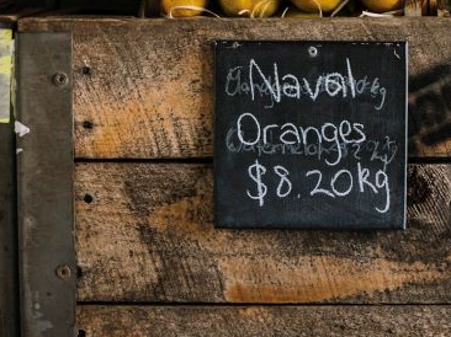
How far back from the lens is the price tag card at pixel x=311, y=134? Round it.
From the lens, the price tag card at pixel x=311, y=134 is about 202 centimeters away.
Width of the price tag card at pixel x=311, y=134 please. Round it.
Measured across, the price tag card at pixel x=311, y=134 comes to 23 centimeters.
